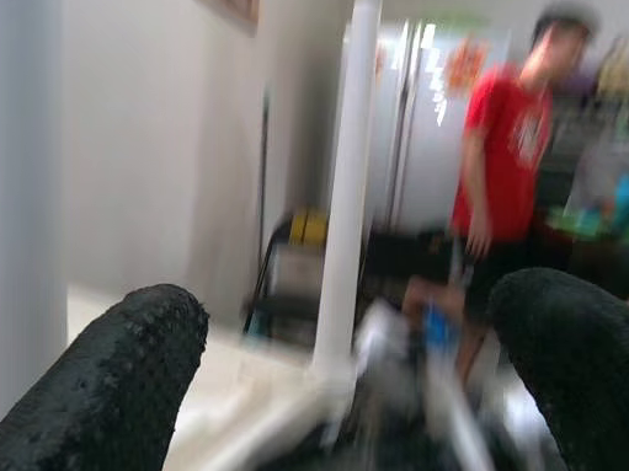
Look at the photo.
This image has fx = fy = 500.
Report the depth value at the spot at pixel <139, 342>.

About 2.9 inches.

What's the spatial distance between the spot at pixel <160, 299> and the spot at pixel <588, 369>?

About 2.7 inches.

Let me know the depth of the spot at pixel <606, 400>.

About 2.7 inches.

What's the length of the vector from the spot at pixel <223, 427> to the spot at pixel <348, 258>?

About 9.5 inches.

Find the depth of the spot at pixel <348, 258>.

About 23.6 inches.

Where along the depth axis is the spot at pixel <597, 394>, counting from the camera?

About 2.7 inches.

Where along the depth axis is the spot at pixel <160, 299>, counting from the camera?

About 3.3 inches.

